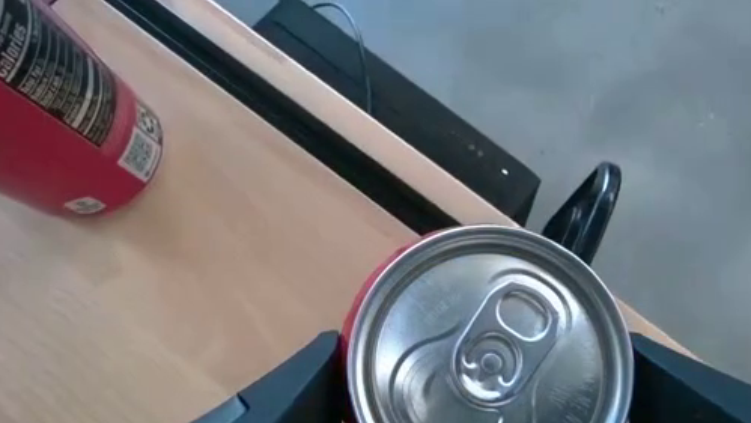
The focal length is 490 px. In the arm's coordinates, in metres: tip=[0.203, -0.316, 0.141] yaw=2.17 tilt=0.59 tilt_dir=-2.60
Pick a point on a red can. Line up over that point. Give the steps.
Red can: at (486, 374)
Spot straight below the gripper: (495, 355)
Gap right in the image ≈ -0.003 m
Gap up in the image ≈ -0.005 m
Image right, in the arm's axes = (cos(yaw), sin(yaw)) = (cos(2.17), sin(2.17)) = (-0.564, 0.826)
Image up, in the arm's axes = (-sin(yaw), cos(yaw)) = (-0.826, -0.564)
Move = gap right × image right + gap up × image up = -0.003 × (-0.564, 0.826) + (-0.005) × (-0.826, -0.564) = (0.006, 0.000) m
Goal = tip + move = (0.203, -0.316) + (0.006, 0.000) = (0.209, -0.316) m
Length of the move = √(0.006² + 0.000²) = 0.006 m
Lined up before the move (within 0.02 m)? 0.006 < 0.02, so yes
